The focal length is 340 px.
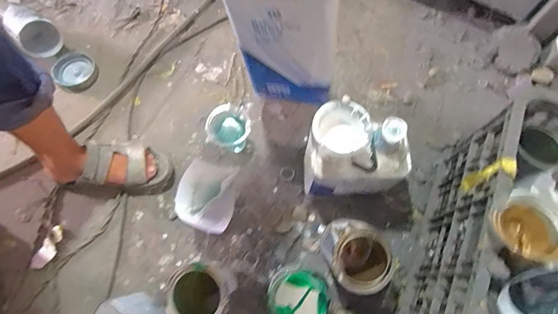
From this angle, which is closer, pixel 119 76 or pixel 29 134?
pixel 29 134

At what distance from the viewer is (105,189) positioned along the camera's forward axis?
0.75 m

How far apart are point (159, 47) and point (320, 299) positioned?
2.280ft

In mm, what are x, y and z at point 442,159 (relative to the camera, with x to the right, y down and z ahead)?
(368, 5, 768)

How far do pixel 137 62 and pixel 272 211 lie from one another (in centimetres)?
50.7

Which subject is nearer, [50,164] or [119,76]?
[50,164]

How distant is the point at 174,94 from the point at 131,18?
0.28 meters

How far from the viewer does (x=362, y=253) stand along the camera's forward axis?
2.249 ft

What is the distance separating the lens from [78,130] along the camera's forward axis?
0.79 metres

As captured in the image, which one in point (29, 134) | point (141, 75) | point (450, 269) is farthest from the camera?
point (141, 75)

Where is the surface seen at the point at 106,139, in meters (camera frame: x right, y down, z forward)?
(-0.400, -0.041, 0.789)

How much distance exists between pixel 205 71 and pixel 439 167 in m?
0.60

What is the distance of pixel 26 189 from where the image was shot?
750 mm

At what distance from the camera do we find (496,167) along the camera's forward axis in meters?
0.50

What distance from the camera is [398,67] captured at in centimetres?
87.1

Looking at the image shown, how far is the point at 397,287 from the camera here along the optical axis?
2.219ft

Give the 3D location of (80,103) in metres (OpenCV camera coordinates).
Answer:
(-0.476, -0.128, 0.819)

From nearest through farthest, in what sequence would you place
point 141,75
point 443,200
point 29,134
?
point 29,134
point 443,200
point 141,75

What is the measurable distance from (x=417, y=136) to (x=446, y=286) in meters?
0.39

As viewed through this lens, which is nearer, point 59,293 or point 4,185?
point 59,293

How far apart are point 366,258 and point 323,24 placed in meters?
0.45

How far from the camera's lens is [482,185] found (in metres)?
0.52

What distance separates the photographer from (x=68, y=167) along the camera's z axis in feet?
2.18
